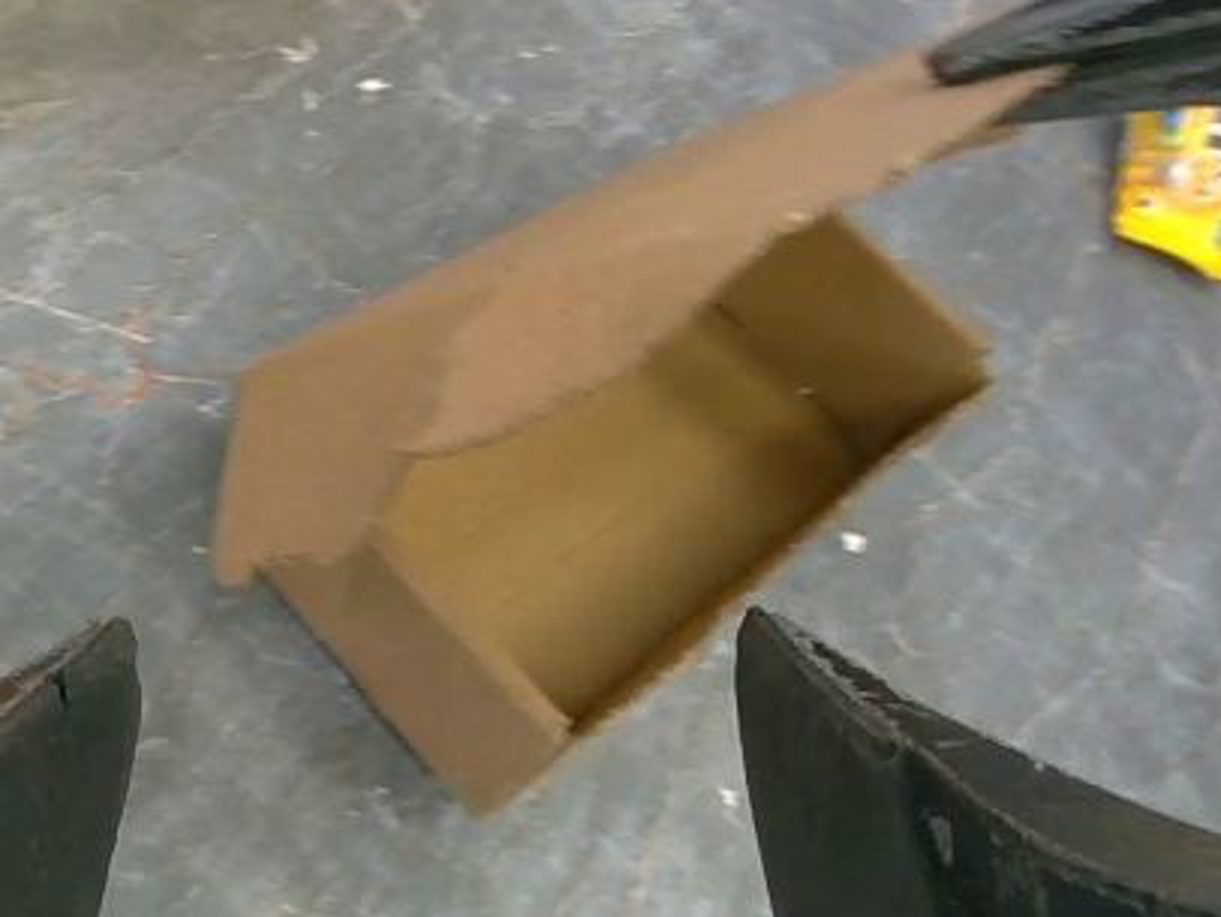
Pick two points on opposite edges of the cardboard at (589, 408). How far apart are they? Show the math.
Actual span: about 16.9 cm
Edge pixels: (319, 635), (976, 85)
Span in the image = sqrt((976 - 319)^2 + (635 - 85)^2) = 857 px
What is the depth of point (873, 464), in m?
0.35
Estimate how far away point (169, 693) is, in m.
0.26
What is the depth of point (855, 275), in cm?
33.0
